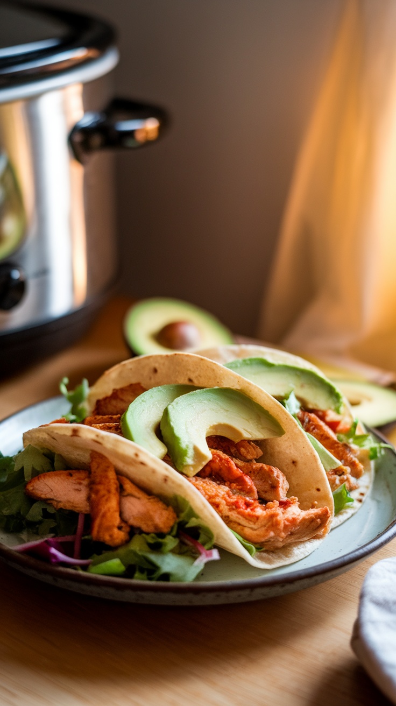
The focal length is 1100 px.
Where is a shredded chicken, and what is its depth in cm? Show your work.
Location: (264, 517)
Edges: (189, 480), (325, 532)
Apparent size = √((325 - 189)² + (532 - 480)²) = 146 px
Physical size ≈ 7.4 cm
Depth = focal length × physical size / apparent size = 1100 × 7.4 / 146 = 55.8 cm
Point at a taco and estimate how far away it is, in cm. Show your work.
Location: (217, 450)
Edges: (105, 372), (325, 533)
Apparent size = √((325 - 105)² + (533 - 372)²) = 273 px
Physical size ≈ 14.6 cm
Depth = focal length × physical size / apparent size = 1100 × 14.6 / 273 = 58.8 cm
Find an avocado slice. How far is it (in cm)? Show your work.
Location: (210, 421)
Edges: (162, 437), (268, 411)
Apparent size = √((268 - 162)² + (437 - 411)²) = 109 px
Physical size ≈ 5.8 cm
Depth = focal length × physical size / apparent size = 1100 × 5.8 / 109 = 58.5 cm
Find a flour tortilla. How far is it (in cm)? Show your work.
Location: (153, 483)
Edges: (38, 428), (296, 559)
Apparent size = √((296 - 38)² + (559 - 428)²) = 289 px
Physical size ≈ 14.5 cm
Depth = focal length × physical size / apparent size = 1100 × 14.5 / 289 = 55.2 cm
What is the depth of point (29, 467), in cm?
58.9
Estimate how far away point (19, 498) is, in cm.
58.2
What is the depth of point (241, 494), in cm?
58.2
